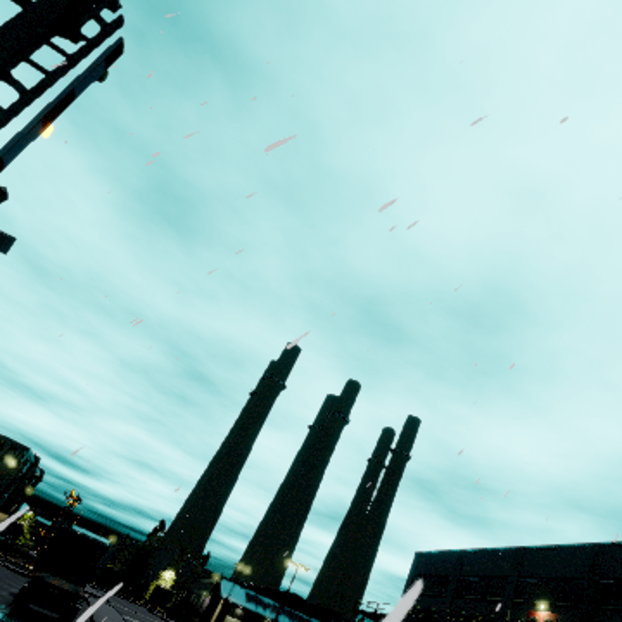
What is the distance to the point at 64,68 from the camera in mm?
9260

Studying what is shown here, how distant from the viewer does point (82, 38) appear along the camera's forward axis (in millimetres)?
9076

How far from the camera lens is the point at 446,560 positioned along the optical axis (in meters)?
48.5

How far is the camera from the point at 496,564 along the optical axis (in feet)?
137

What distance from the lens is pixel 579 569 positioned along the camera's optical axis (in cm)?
3346

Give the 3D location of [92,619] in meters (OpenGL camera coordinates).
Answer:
(-11.54, -17.19, -31.55)

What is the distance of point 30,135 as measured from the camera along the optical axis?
728cm

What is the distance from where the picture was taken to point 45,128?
7511mm

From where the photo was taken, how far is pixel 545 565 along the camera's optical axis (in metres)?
36.6

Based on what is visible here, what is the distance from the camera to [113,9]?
9473 mm
